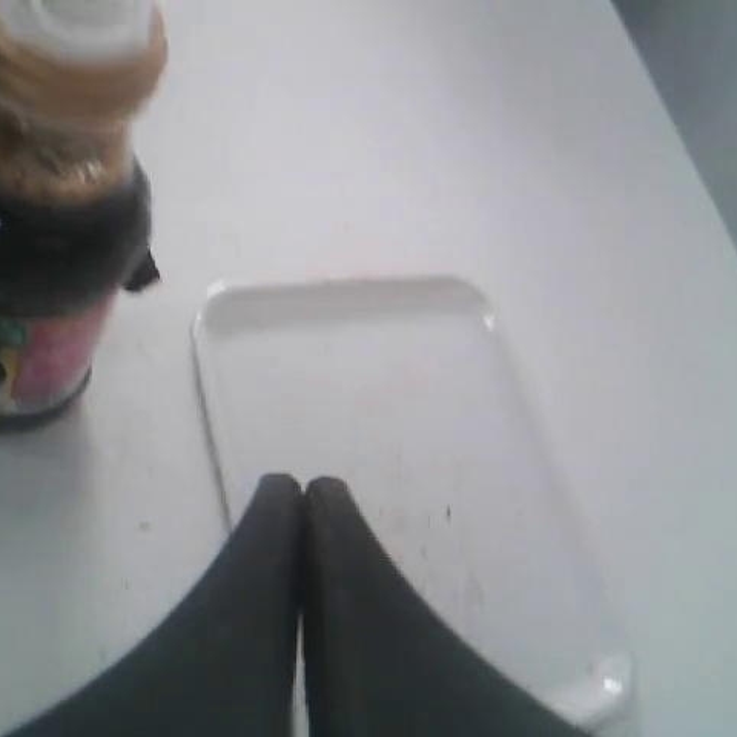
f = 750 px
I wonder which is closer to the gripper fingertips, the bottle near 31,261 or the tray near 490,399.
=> bottle
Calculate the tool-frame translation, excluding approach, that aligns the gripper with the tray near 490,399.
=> 112 mm right; 116 mm down
